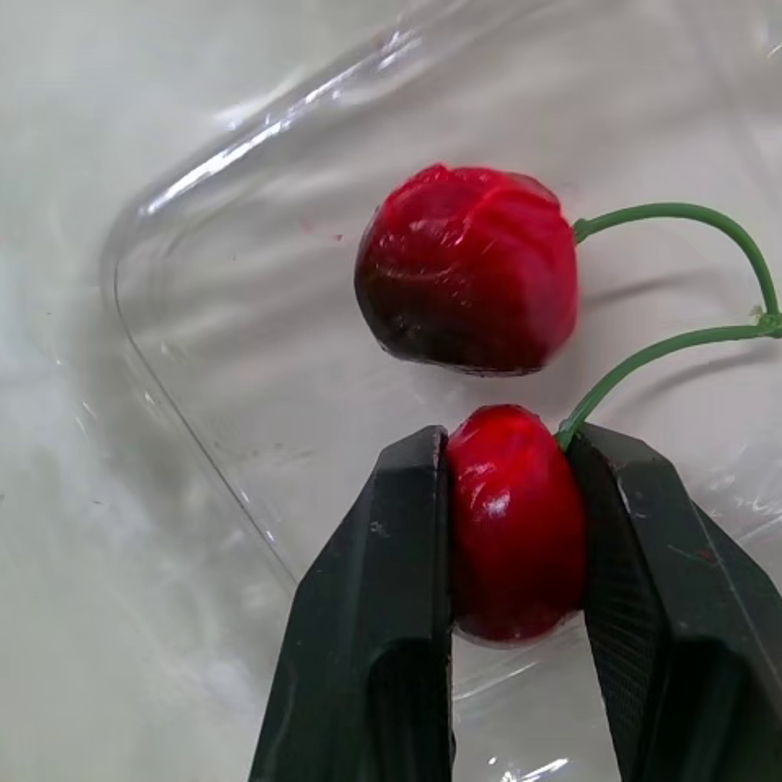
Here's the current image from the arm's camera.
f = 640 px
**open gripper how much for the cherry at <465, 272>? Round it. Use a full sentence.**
Width-wise, the cherry at <465, 272> comes in at 3 centimeters.

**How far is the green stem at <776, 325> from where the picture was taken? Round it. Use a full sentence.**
The range from the camera to the green stem at <776, 325> is 11 centimeters.

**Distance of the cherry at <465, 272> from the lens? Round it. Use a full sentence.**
The camera is separated from the cherry at <465, 272> by 8 centimeters.

